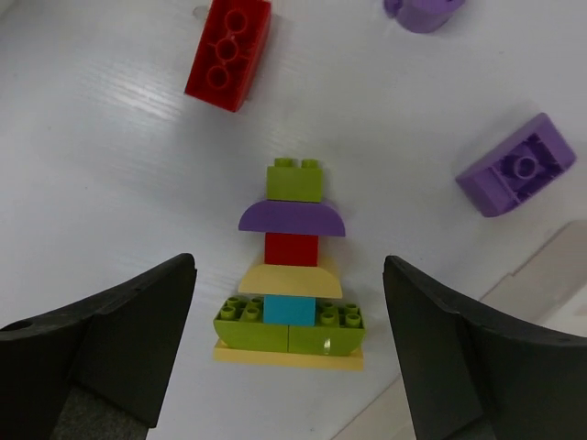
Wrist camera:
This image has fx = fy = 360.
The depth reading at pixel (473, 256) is 238 mm.
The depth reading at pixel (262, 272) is 216 mm.
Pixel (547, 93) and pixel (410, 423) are 215 mm apart.
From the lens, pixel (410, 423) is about 210 mm away.
